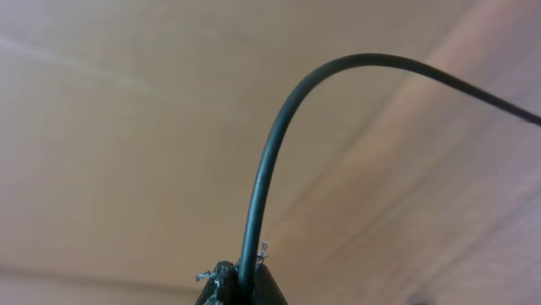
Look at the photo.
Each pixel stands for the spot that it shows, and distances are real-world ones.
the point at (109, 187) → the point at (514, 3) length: 73 centimeters
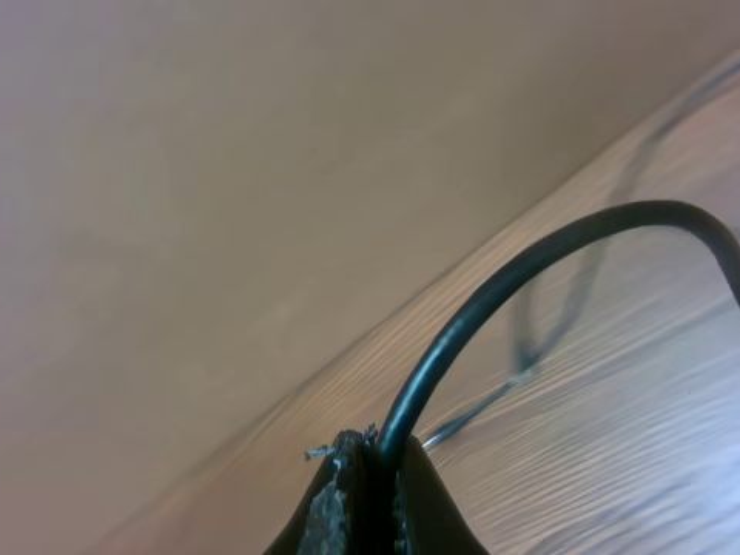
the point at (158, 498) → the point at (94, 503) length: 9 centimeters
